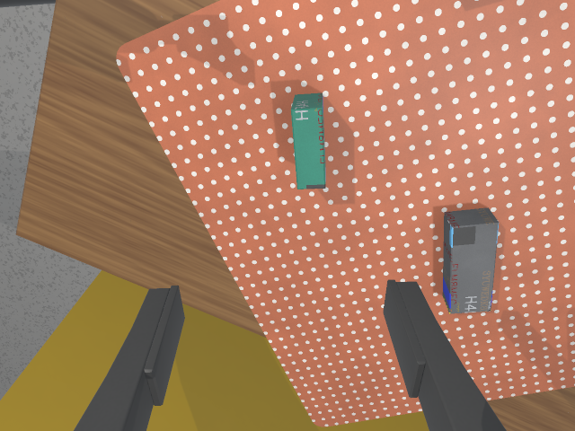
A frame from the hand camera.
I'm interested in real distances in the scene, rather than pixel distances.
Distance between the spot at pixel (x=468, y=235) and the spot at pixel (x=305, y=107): 14.8 cm
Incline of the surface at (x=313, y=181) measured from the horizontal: 0 deg
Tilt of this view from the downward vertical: 30 deg
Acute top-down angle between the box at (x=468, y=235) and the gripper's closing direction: 81 deg
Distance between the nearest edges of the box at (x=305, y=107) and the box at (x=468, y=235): 9.6 cm
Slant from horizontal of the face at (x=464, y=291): 0 deg
